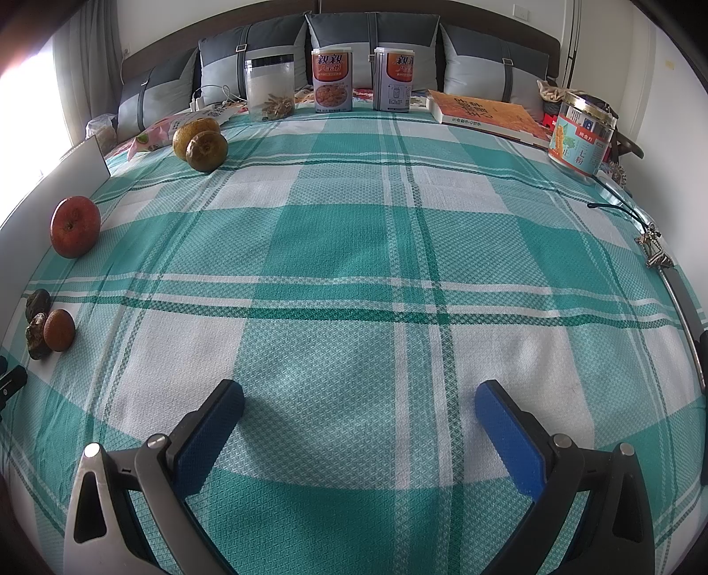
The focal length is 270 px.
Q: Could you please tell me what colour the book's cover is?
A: The book's cover is orange.
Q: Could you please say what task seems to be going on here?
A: Possibly getting ready to pick up or arrange items on a cloth.
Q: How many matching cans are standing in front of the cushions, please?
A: There are two matching cans in front of the cushions.
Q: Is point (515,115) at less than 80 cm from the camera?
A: Yes.
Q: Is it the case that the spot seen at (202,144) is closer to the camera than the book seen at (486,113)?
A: Yes.
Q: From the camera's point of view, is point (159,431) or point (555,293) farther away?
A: Point (555,293).
